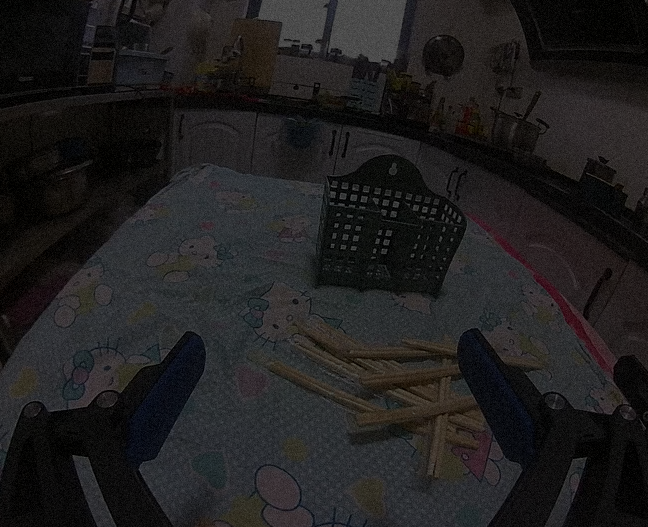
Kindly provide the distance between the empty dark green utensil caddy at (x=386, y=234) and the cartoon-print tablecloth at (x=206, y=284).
9.0 inches
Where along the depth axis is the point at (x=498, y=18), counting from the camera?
53.7 inches
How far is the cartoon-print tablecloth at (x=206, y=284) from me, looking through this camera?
13.5 inches
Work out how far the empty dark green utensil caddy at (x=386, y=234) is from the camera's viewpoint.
15.0 inches
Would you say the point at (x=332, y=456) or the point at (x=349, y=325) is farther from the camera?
the point at (x=349, y=325)
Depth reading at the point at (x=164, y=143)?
51.3 inches
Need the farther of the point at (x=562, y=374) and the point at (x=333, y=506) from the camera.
the point at (x=562, y=374)
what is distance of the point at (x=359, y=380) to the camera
9.7 inches
